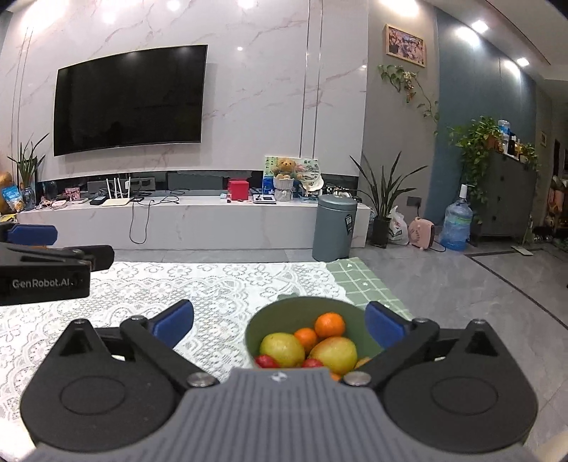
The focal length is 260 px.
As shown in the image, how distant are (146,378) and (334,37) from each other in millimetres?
2233

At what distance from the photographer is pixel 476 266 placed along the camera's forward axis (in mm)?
1714

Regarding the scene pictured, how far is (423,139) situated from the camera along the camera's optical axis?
1964mm

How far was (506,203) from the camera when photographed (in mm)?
2022

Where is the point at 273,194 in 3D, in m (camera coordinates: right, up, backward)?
(-0.047, 0.320, -1.904)

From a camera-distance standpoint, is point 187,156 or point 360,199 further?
point 360,199

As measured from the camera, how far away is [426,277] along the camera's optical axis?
1.550 m

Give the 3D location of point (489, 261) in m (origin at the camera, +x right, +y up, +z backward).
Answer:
(1.846, -0.193, -1.802)

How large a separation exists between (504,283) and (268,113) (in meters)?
2.149

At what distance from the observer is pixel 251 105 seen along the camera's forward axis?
5.556ft

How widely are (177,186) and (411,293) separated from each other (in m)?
1.738

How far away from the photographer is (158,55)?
135.4 centimetres

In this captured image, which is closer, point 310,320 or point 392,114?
point 310,320

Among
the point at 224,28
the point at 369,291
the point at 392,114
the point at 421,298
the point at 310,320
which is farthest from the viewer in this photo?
the point at 392,114

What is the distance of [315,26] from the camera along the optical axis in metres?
1.521

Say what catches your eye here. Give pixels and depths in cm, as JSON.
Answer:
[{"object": "black wall-mounted television", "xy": [130, 101], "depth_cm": 143.5}, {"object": "green fruit bowl", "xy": [284, 312], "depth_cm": 40.4}]

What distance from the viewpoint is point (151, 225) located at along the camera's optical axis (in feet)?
5.280

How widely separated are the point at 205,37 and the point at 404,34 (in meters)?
1.666
